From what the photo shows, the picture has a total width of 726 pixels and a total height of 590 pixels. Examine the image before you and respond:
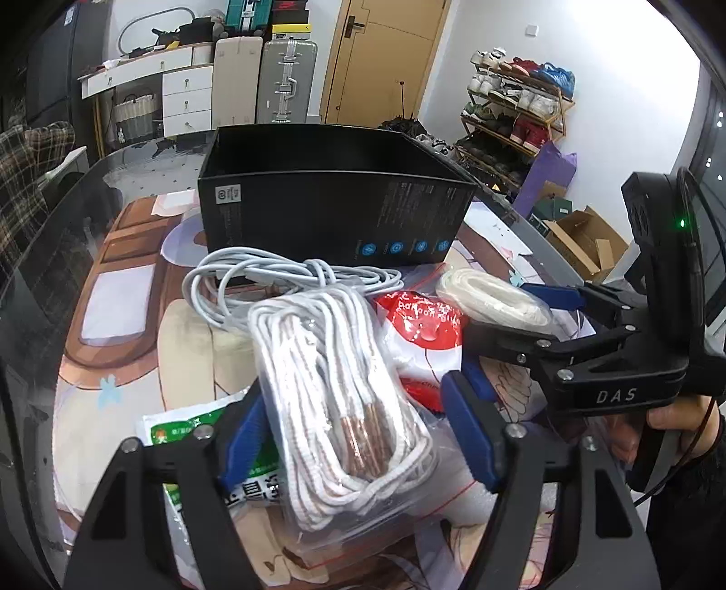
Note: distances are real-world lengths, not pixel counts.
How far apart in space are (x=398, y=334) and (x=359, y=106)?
8.331 feet

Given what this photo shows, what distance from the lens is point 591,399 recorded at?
0.268 ft

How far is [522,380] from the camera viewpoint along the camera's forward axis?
6.31 inches

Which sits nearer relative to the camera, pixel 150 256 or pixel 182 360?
pixel 182 360

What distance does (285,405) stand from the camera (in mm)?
89

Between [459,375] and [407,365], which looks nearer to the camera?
[459,375]

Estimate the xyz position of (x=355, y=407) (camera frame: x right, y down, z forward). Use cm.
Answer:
(-0.2, 3.7, 9.3)

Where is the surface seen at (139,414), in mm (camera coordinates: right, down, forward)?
(-110, 56, 97)

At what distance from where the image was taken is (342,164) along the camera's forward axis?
240 mm

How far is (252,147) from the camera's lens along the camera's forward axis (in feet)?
0.644

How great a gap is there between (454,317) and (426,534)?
0.117 metres

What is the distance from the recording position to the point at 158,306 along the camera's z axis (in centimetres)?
14.0

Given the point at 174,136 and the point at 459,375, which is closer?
the point at 459,375

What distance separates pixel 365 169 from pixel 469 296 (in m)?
0.169

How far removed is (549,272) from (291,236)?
0.288 metres

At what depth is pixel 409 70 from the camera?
1807 millimetres

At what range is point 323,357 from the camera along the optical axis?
105 millimetres
